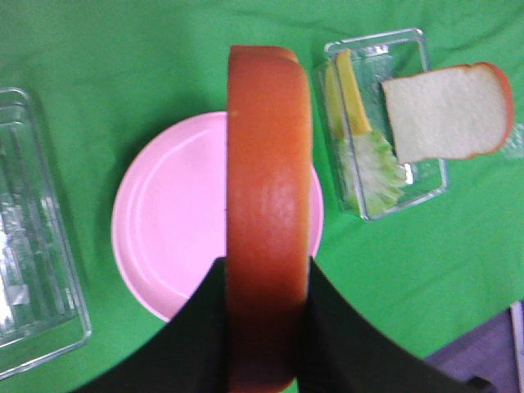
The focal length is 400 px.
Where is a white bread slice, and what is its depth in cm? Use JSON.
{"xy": [452, 112], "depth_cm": 43.7}
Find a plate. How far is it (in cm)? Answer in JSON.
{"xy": [168, 227], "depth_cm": 37.5}
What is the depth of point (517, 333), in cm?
218.7
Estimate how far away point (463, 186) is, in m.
0.572
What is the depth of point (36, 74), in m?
0.335
